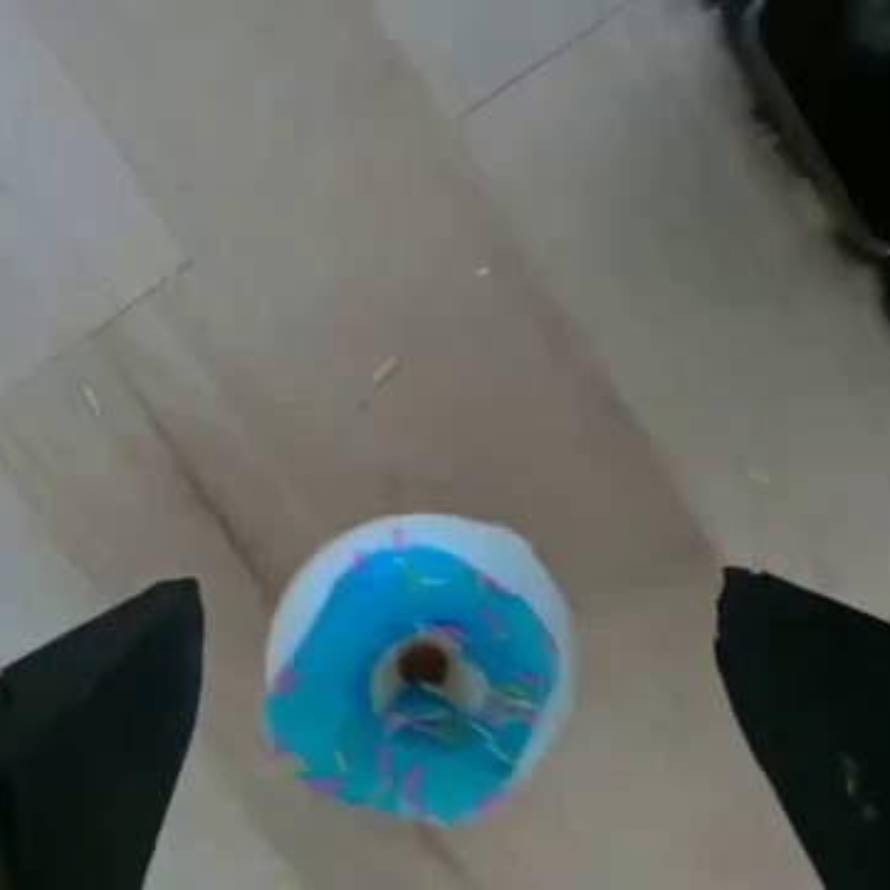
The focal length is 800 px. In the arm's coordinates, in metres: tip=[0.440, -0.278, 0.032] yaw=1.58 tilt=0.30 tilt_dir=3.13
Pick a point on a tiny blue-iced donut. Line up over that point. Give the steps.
Tiny blue-iced donut: at (419, 668)
Spot straight below the gripper: (444, 570)
Offset right in the picture ~ -0.004 m
Offset up in the picture ~ -0.017 m
Picture right, in the arm's axes = (cos(yaw), sin(yaw)) = (cos(1.58), sin(1.58)) = (-0.009, 1.000)
Picture up, in the arm's axes = (-sin(yaw), cos(yaw)) = (-1.000, -0.009)
Move = offset right * picture right + offset up * picture up = -0.004 * (-0.009, 1.000) + (-0.017) * (-1.000, -0.009) = (0.017, -0.004) m
Goal = tip + move = (0.440, -0.278) + (0.017, -0.004) = (0.457, -0.282) m
Length of the move = sqrt(0.017**2 + (-0.004)**2) = 0.017 m
Lined up before moving (within 0.02 m)? 0.017 < 0.02, so yes
